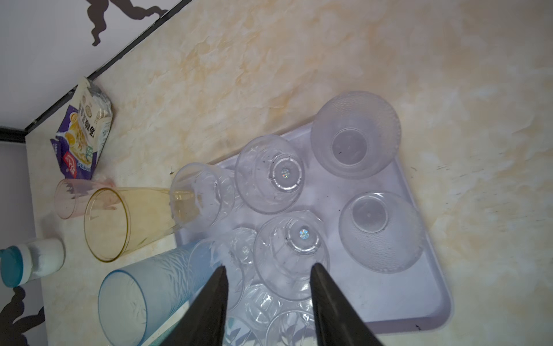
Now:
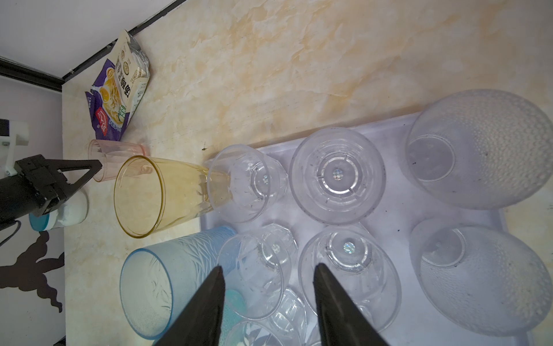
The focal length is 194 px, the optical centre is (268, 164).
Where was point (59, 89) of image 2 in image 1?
[22, 141]
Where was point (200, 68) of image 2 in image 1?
[159, 101]
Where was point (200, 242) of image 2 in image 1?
[173, 256]
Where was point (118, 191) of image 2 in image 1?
[88, 224]
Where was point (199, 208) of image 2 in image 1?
[167, 226]
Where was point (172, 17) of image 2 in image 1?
[128, 59]
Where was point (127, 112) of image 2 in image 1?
[94, 152]
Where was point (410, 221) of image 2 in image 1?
[347, 200]
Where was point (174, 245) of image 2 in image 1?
[145, 262]
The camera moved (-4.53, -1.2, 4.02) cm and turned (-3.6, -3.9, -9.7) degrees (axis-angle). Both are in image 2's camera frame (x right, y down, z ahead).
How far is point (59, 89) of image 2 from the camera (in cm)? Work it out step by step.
Same point in image 1: (22, 141)
Lens distortion: small
With the camera's turn undone = (22, 141) rotated by (3.6, 3.9, 9.7) degrees = (58, 93)
Parallax in y = 93 − 89 = 4 px, too small to triangulate
Depth by eye ≈ 62.6 cm
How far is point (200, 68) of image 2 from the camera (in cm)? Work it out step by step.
Same point in image 1: (159, 101)
Lens distortion: small, but non-square pixels can throw off triangulation
Depth by eye ≈ 36.8 cm
